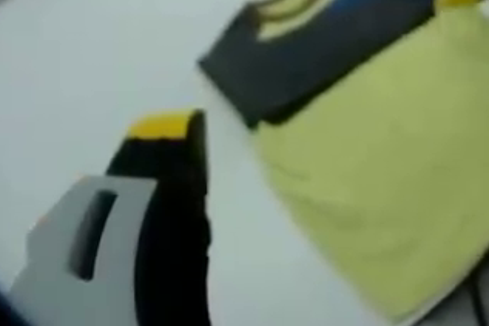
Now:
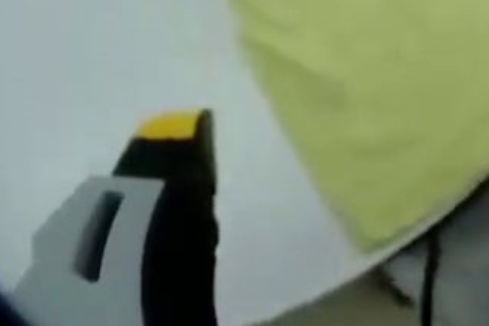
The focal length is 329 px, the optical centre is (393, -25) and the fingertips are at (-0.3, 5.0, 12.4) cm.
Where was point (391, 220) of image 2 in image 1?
[414, 295]
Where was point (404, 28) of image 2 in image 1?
[400, 154]
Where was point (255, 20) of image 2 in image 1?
[280, 175]
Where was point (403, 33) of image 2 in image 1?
[399, 158]
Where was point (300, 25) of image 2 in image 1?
[315, 172]
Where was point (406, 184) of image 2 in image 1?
[422, 269]
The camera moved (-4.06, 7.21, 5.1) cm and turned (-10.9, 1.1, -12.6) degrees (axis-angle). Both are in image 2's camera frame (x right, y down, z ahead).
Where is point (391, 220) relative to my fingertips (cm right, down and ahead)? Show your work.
Match in image 1: (414, 295)
Lens distortion: too large to triangulate
Depth ≈ 15.4 cm
Right of the camera ≈ -0.1 cm
Down from the camera ≈ 14.3 cm
Offset = (right, down, depth) - fingertips = (-0.1, 14.3, 15.4) - (-0.3, 5.0, 12.4) = (0.2, 9.3, 3.0) cm
Would closing now pinch that exact spot? no
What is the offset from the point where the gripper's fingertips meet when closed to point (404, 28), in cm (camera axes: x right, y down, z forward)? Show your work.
Match in image 1: (400, 154)
Lens distortion: too large to triangulate
Depth ≈ 25.9 cm
Right of the camera = (x - centre x) · depth / focal length = (404 - 393) · 25.9 / 329 = 0.9 cm
Down from the camera = (y - centre y) · depth / focal length = (28 - (-25)) · 25.9 / 329 = 4.2 cm
Offset = (right, down, depth) - fingertips = (0.9, 4.2, 25.9) - (-0.3, 5.0, 12.4) = (1.2, -0.8, 13.5) cm
Would closing now pinch that exact spot? no
